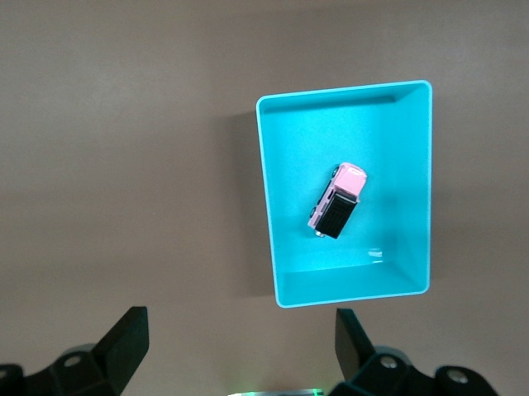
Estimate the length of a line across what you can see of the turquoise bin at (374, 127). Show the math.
Real size ≈ 26.2 cm
Opposite edges: (266, 202), (430, 186)
Size in pixels = sqrt((430 - 266)^2 + (202 - 186)^2) = 165 px
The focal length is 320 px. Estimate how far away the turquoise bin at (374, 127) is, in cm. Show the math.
Distance from the camera = focal length * real size / size in pixels = 320 * 26.2 / 165 = 50.8 cm
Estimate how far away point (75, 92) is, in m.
0.52
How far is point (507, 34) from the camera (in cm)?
51.7
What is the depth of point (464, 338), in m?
0.63
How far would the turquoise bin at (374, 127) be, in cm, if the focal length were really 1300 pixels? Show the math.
Distance from the camera = focal length * real size / size in pixels = 1300 * 26.2 / 165 = 206.4 cm
